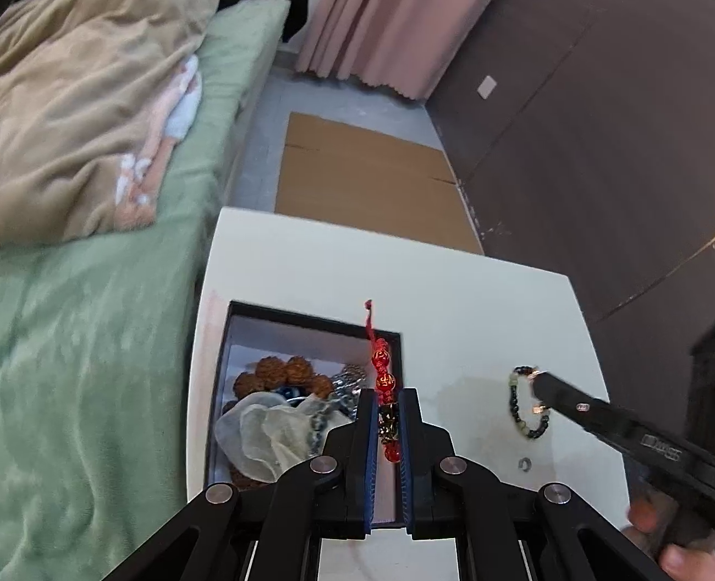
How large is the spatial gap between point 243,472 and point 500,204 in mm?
1108

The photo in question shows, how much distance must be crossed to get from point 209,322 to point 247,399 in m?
0.08

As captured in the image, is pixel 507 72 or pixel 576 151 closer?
pixel 576 151

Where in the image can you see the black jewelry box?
[229,346]

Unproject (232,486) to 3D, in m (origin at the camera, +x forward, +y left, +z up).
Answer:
(0.067, 0.031, -0.046)

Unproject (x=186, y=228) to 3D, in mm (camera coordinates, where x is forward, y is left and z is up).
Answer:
(269, 152, 56)

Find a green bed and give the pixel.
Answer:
(53,368)

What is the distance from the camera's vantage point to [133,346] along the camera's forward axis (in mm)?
199

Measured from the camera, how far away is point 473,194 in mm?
1188

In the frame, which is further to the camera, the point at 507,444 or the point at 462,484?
the point at 507,444

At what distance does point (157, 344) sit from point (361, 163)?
3.477 ft

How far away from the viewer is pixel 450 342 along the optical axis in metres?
0.29

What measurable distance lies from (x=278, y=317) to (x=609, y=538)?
0.18 m

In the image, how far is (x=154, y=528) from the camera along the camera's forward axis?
14.3 centimetres

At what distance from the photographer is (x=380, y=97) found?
1.51 m

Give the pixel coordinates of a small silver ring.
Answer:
[524, 463]

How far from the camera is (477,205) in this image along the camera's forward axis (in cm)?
115.8

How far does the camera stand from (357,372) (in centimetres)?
24.0

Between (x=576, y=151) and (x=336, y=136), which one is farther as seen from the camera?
(x=336, y=136)

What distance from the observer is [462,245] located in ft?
3.56

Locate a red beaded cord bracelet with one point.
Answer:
(383, 368)
